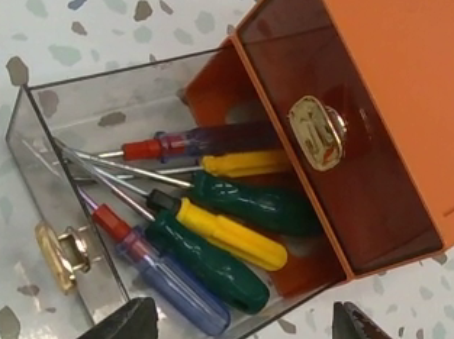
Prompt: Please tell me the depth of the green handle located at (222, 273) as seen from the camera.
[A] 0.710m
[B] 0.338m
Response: B

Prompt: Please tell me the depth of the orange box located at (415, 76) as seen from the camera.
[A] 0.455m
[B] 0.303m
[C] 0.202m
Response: B

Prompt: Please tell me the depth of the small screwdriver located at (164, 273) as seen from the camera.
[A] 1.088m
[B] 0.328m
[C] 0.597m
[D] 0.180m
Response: B

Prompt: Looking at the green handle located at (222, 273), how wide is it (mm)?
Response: 21mm

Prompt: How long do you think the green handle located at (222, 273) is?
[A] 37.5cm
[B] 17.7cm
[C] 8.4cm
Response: C

